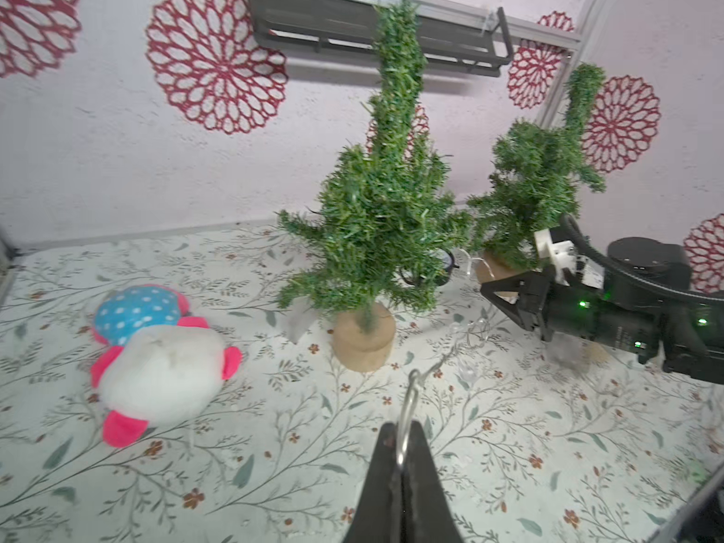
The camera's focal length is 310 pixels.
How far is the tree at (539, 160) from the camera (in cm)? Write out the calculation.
Physical size ≈ 14.8 cm
Edge pixels: (508, 132), (575, 192)
Size in the image = √((575 - 508)² + (192 - 132)²) = 90 px
Distance = focal length × physical size / size in the image = 310 × 14.8 / 90 = 51.0 cm
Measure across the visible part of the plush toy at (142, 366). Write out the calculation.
Physical size ≈ 17.4 cm
Edge pixels: (94, 320), (194, 416)
Size in the image = √((194 - 94)² + (416 - 320)²) = 139 px
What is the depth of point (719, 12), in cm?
58.2
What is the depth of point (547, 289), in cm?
38.7
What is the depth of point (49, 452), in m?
0.33
